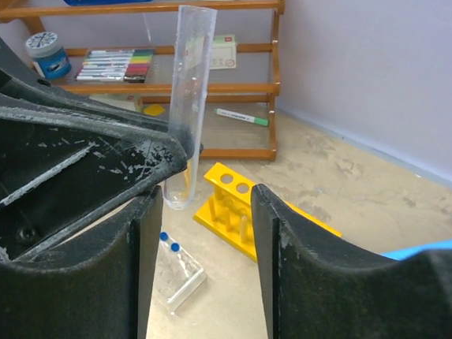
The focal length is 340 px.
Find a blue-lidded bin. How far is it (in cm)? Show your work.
Position in the image: (44, 47)
Edge pixels: (37, 34), (59, 77)
Size in pixels = √((59 - 37)² + (77 - 34)²) = 48 px
Physical size ≈ 8.9 cm
Distance from the camera = focal length × physical size / size in pixels = 340 × 8.9 / 48 = 63.0 cm
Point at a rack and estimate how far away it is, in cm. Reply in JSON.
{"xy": [237, 146], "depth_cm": 72.2}
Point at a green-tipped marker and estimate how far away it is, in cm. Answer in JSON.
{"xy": [221, 112], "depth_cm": 75.9}
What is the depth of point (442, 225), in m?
0.577
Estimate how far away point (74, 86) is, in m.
0.646
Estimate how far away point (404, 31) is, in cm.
52.7
